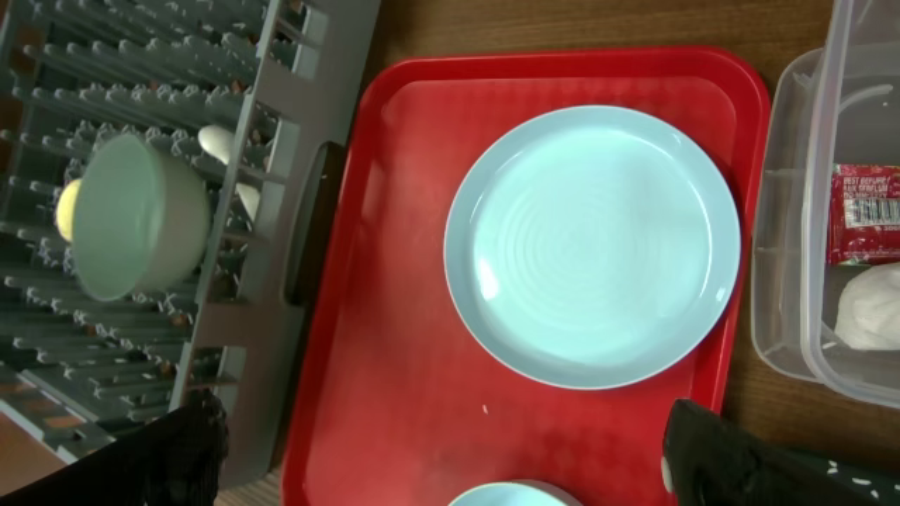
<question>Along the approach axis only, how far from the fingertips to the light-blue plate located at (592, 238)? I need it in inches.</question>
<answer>8.3in</answer>
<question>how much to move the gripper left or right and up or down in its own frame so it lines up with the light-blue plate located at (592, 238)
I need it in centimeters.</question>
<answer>right: 9.7cm, down: 4.8cm</answer>
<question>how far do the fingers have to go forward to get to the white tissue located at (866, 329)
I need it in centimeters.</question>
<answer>11.2cm</answer>
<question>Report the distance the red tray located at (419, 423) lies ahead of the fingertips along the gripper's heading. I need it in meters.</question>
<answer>0.188m</answer>
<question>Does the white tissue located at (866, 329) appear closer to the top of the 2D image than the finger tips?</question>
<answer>yes</answer>
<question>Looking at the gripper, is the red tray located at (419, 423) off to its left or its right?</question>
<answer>left</answer>
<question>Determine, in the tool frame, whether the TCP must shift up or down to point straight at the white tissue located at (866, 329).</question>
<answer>down</answer>
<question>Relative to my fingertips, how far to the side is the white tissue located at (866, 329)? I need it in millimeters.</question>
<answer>right: 202mm</answer>
